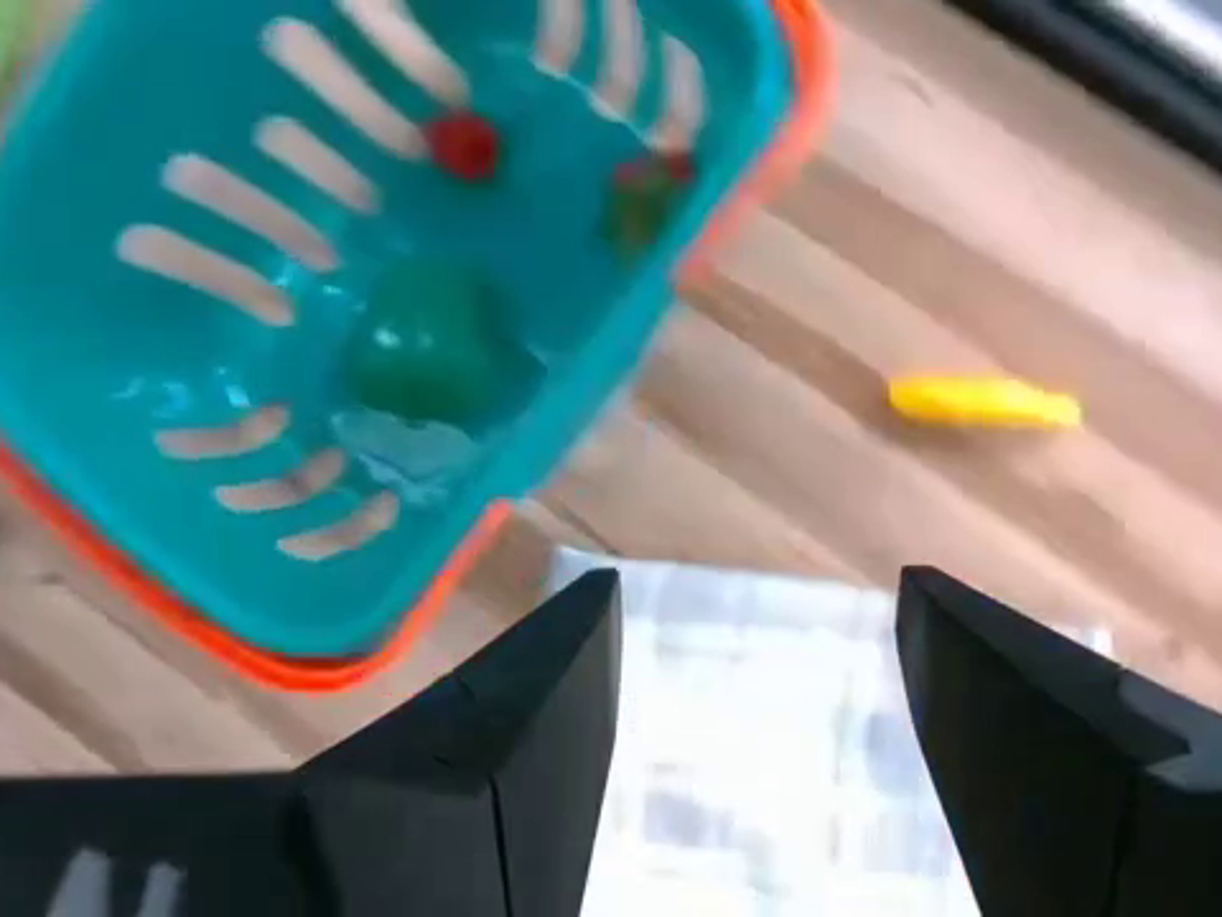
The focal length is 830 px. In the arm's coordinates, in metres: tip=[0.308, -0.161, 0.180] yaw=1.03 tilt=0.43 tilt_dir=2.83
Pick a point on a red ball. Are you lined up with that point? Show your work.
Red ball: pixel (467, 143)
Where the gripper would land: (777, 542)
Gap right in the picture ≈ -0.109 m
Gap up in the picture ≈ 0.142 m
Picture right, in the arm's axes = (cos(yaw), sin(yaw)) = (cos(1.03), sin(1.03)) = (0.515, 0.857)
Picture up, in the arm's axes = (-sin(yaw), cos(yaw)) = (-0.857, 0.515)
Move = gap right × picture right + gap up × picture up = -0.109 × (0.515, 0.857) + 0.142 × (-0.857, 0.515) = (-0.178, -0.020) m
New position = tip + move = (0.308, -0.161) + (-0.178, -0.020) = (0.130, -0.181) m
Length of the move = √((-0.178)² + (-0.020)²) = 0.179 m
Lined up (within 0.02 m)? 0.179 ≥ 0.02, so no
